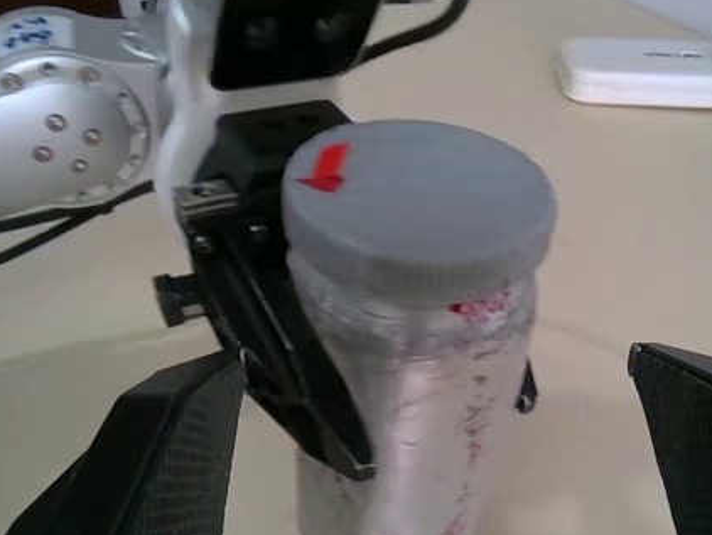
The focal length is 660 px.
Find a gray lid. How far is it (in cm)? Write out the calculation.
Location: (439, 213)
Opposite edges: (284, 210), (555, 210)
Apparent span = 555 - 284 = 271 px
Physical span ≈ 4.6 cm
Depth = focal length × physical span / apparent span = 660 × 4.6 / 271 = 11.2 cm
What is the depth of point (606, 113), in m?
0.55
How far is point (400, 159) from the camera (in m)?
0.12
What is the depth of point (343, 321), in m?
0.11
